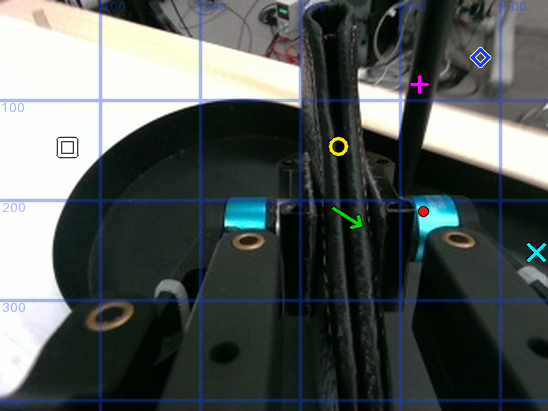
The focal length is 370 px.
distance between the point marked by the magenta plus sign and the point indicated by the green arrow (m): 0.095
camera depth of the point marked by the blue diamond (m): 1.309
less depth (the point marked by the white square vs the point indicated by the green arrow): point indicated by the green arrow
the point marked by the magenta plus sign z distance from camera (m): 0.150
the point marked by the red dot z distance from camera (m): 0.087
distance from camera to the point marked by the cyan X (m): 0.169
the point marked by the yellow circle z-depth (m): 0.092
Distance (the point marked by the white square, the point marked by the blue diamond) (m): 1.471
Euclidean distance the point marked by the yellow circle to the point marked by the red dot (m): 0.026
